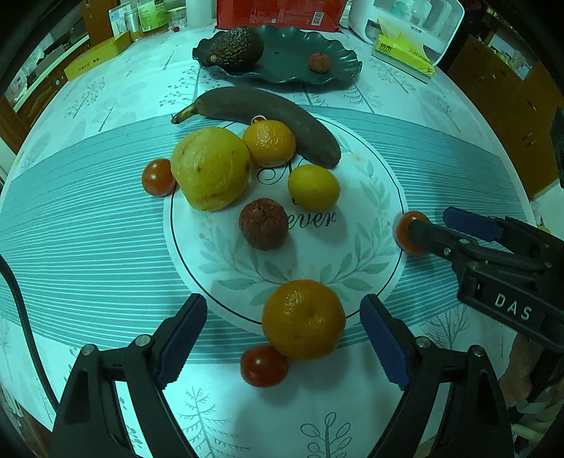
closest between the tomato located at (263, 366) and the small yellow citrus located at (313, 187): the tomato
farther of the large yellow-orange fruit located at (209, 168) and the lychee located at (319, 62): the lychee
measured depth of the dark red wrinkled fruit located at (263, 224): 124 mm
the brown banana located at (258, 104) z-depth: 156 mm
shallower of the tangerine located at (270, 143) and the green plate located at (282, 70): the tangerine
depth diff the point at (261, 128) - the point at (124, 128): -34 mm
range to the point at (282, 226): 130 mm
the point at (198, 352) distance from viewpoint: 119 mm
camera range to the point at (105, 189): 147 mm
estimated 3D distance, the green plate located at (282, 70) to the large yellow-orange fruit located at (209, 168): 212 mm
